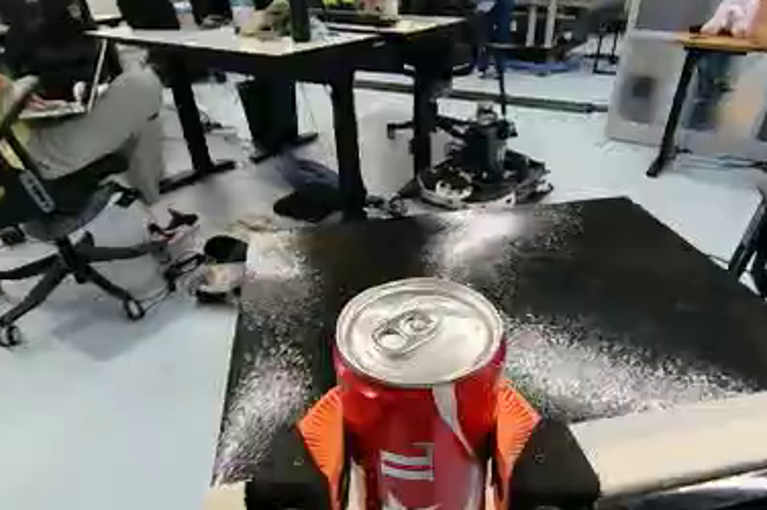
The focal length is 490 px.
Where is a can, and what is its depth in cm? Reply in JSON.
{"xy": [423, 413], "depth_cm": 15.6}
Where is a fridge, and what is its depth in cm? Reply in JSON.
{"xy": [535, 272], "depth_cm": 48.3}
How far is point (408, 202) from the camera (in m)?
2.594
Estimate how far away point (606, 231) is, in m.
0.548
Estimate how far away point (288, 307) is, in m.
0.443
